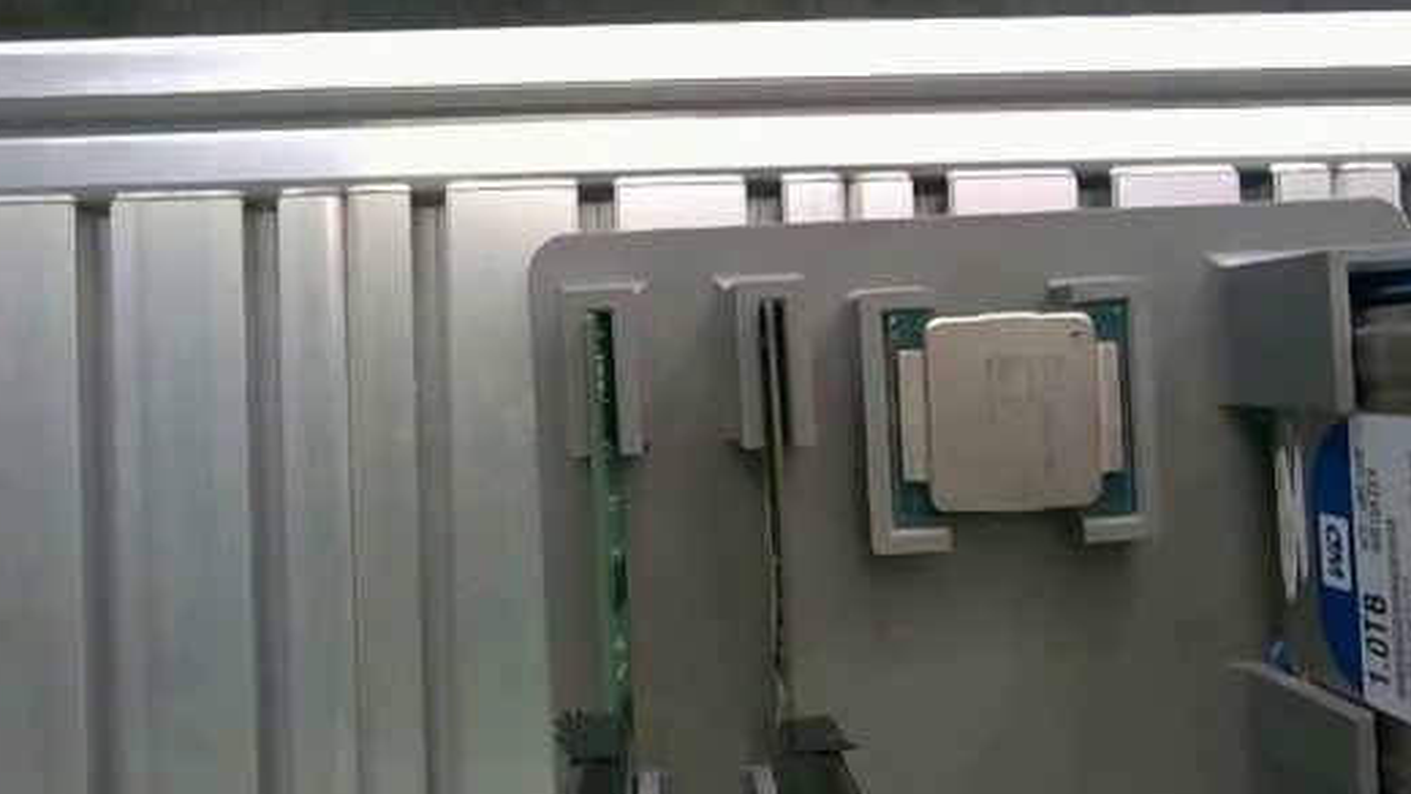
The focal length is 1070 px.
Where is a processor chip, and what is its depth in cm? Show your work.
Position in the image: (1012, 379)
Opposite edges: (1011, 313), (1018, 509)
Apparent span = sqrt((1018 - 1011)^2 + (509 - 313)^2) = 196 px
Physical span: about 4.3 cm
Depth = focal length * physical span / apparent span = 1070 * 4.3 / 196 = 23.5 cm
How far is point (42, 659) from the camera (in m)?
0.248
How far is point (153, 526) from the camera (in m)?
0.249
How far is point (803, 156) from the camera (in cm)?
25.5
